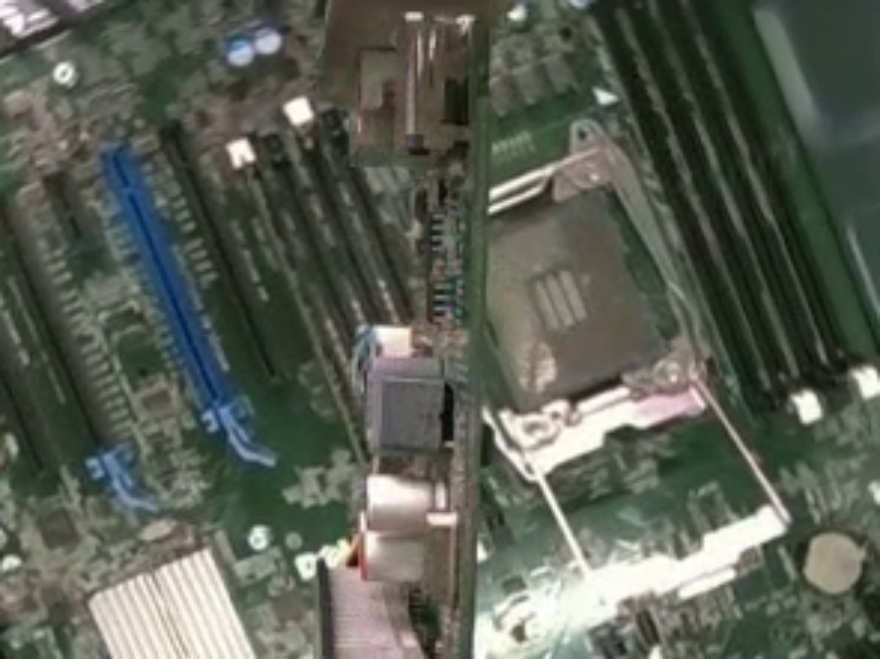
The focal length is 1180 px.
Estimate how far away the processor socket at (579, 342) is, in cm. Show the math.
Actual span: about 8.9 cm
Opposite edges: (527, 173), (609, 438)
Apparent span = sqrt((609 - 527)^2 + (438 - 173)^2) = 277 px
Distance = focal length * actual span / apparent span = 1180 * 8.9 / 277 = 37.9 cm
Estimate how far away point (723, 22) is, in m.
0.38
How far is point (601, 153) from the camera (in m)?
0.38
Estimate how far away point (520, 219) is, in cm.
38.0
